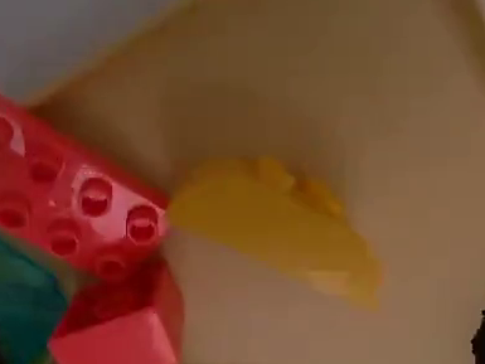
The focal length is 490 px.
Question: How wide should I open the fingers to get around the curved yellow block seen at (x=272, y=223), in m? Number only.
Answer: 0.029

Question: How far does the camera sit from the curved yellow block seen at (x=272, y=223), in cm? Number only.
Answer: 13.5

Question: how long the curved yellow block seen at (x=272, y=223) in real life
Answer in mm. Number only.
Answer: 59

